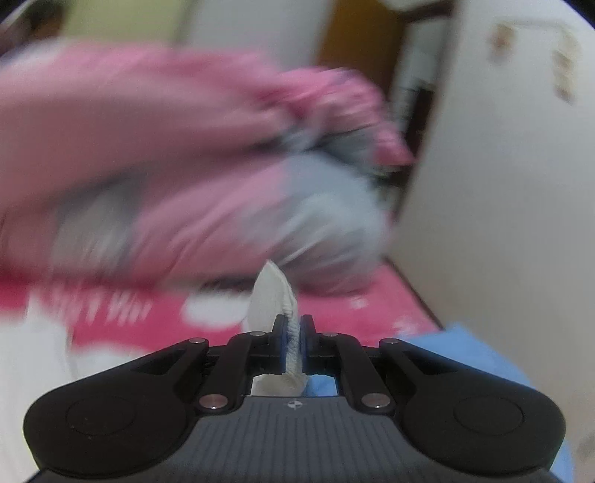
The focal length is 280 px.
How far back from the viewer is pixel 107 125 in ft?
0.798

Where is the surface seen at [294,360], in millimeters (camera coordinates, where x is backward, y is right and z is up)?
(-116, -1, -46)

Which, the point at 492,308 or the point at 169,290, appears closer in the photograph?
the point at 169,290

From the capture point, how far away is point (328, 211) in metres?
0.397

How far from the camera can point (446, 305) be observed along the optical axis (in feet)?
4.001

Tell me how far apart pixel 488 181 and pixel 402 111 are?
1.332m

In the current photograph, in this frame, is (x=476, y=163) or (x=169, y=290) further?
(x=476, y=163)

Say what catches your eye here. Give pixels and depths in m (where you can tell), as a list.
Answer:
- shirt [273, 294]
- white wall [502, 185]: 0.916 m

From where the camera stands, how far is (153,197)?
0.318m

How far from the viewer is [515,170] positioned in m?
0.835

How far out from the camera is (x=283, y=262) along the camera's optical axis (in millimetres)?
414

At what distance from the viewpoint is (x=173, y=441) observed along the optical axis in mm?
42

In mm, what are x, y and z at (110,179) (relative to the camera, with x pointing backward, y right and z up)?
(-298, -246, 101)

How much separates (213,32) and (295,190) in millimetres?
2001

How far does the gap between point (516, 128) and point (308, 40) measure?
1607 millimetres

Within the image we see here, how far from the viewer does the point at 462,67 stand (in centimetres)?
108.1

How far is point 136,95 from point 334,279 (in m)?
0.394
